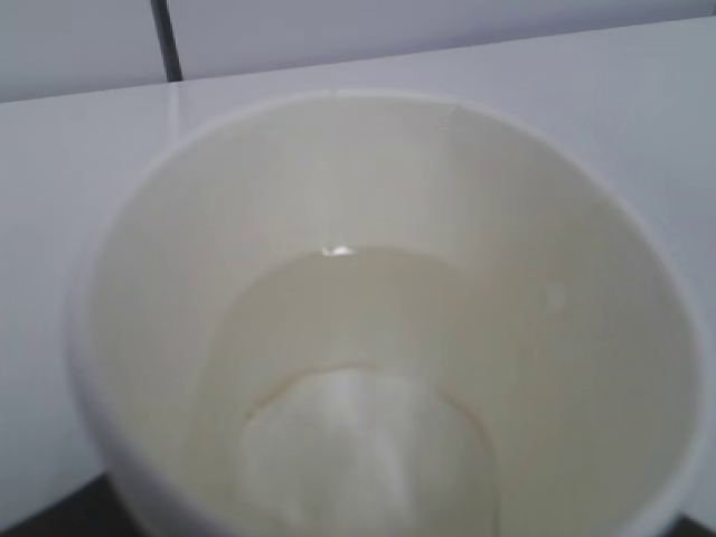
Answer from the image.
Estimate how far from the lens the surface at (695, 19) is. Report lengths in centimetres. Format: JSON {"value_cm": 36.6}
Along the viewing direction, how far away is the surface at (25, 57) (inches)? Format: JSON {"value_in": 10.8}
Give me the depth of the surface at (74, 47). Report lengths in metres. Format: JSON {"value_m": 0.278}
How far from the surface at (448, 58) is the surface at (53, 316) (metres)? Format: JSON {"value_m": 0.245}
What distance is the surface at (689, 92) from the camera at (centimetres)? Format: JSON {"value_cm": 27.9}
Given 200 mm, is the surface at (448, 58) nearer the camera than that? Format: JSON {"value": false}
